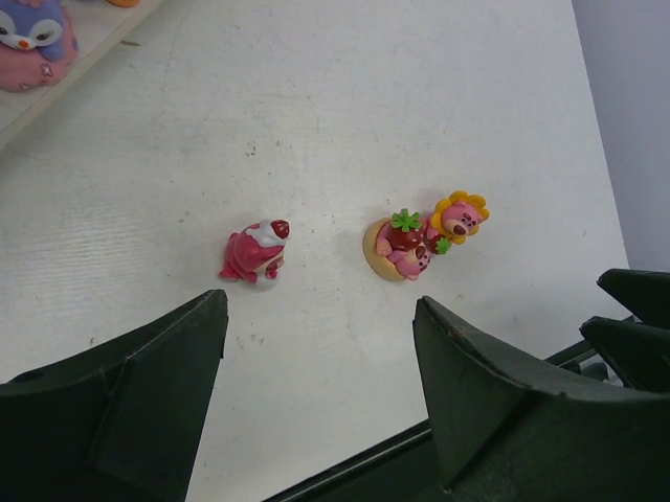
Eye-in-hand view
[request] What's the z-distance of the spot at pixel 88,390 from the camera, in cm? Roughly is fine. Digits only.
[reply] 7
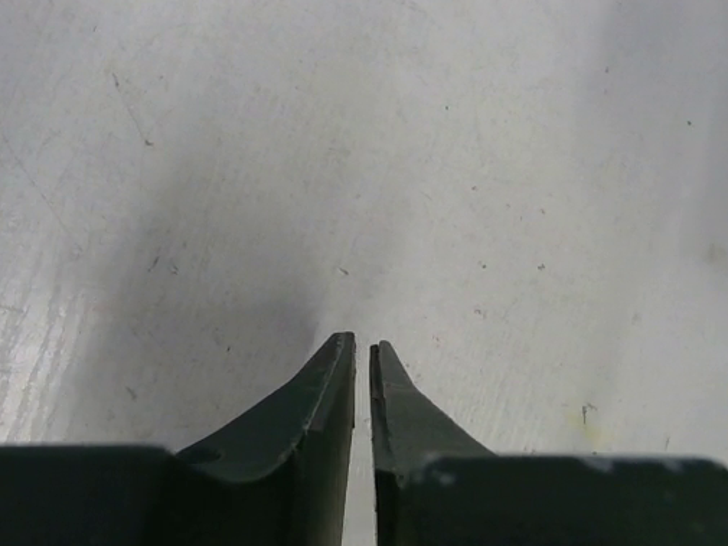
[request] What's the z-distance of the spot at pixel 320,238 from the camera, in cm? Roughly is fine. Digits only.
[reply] 18
